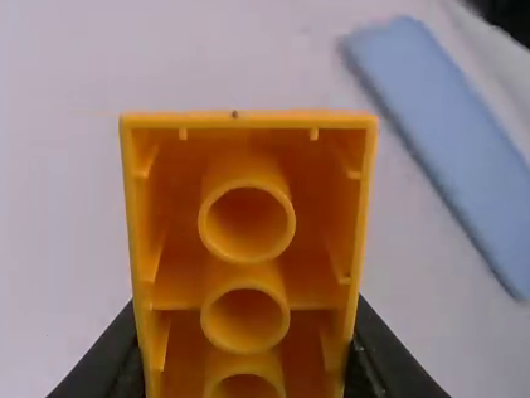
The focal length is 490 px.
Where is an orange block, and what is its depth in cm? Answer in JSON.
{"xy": [247, 204], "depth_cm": 7.2}
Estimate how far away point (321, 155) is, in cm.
7.5
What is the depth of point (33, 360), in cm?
24.9
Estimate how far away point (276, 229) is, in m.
0.068
